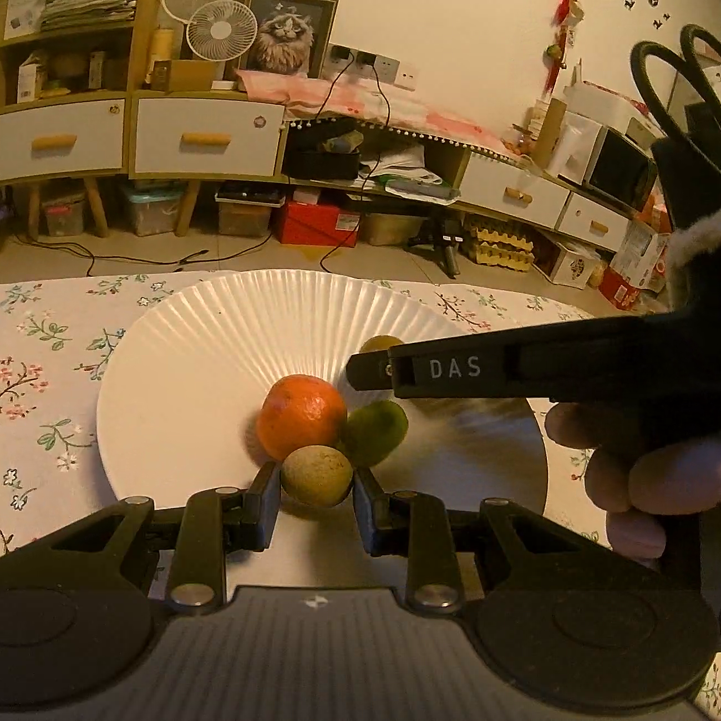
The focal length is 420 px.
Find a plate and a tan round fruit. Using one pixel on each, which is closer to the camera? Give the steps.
Plate: pixel (194, 355), depth ≈ 20.3 cm
Tan round fruit: pixel (317, 475), depth ≈ 14.3 cm
Compare the depths: 14.3 < 20.3
Closer: tan round fruit
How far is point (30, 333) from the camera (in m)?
0.22
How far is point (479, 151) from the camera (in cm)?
101.0
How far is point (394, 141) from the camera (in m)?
1.01
